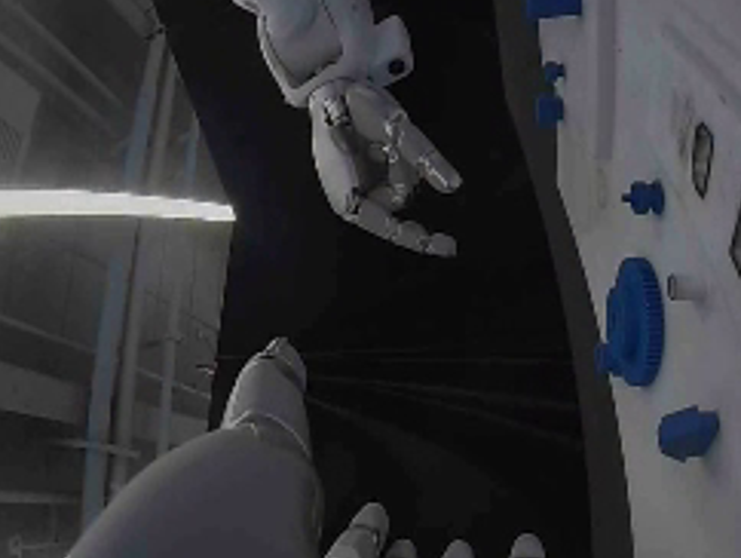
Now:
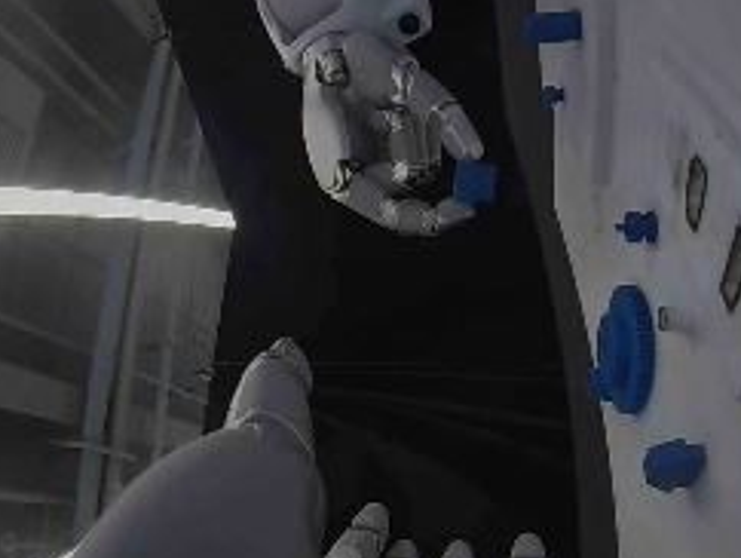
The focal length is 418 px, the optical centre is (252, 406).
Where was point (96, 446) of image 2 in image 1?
[101, 444]
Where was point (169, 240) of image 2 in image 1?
[169, 236]
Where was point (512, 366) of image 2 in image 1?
[517, 349]
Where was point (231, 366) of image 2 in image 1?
[233, 361]
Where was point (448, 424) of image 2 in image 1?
[453, 410]
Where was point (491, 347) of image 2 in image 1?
[495, 331]
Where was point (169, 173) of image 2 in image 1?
[168, 168]
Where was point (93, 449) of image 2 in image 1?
[98, 447]
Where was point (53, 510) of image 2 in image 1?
[60, 510]
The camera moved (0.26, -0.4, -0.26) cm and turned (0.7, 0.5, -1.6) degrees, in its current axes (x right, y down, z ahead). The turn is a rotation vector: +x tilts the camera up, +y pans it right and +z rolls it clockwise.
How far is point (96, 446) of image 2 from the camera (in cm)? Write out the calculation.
In image 1: (101, 444)
Lens distortion: small
Corrected for the turn = (101, 444) rotated by (-0.7, -0.5, 1.6) degrees = (96, 445)
Disparity in y = 445 − 446 = -1 px, too small to triangulate
Depth by eye ≈ 215.9 cm
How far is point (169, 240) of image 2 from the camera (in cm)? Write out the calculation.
In image 1: (169, 236)
Lens distortion: too large to triangulate
Depth by eye ≈ 255.2 cm
